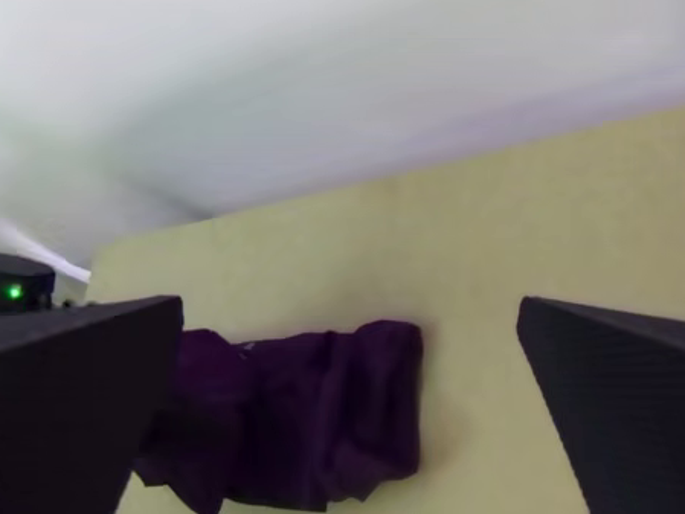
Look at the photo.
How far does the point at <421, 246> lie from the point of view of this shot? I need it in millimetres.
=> 463
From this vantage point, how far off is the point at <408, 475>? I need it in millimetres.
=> 377
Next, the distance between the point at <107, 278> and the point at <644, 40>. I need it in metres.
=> 0.813
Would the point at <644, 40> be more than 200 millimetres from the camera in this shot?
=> yes
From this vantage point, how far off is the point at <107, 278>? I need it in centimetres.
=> 80.0
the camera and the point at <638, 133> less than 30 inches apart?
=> yes
